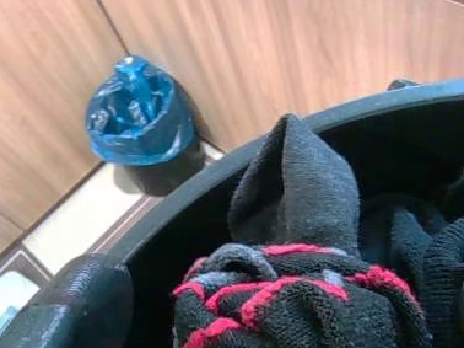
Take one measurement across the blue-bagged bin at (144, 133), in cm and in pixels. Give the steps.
Physical size ~ 21.5 cm
Edges: (120, 164), (178, 90)
Size in pixels = sqrt((178 - 120)**2 + (164 - 90)**2) = 94 px
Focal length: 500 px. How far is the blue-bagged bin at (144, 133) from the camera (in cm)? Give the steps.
Distance from the camera = focal length * physical size / size in pixels = 500 * 21.5 / 94 = 114.4 cm
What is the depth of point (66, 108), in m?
1.160
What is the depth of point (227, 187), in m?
0.186
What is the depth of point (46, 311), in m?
0.073
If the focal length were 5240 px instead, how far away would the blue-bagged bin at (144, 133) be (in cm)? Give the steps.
Distance from the camera = focal length * physical size / size in pixels = 5240 * 21.5 / 94 = 1198.5 cm
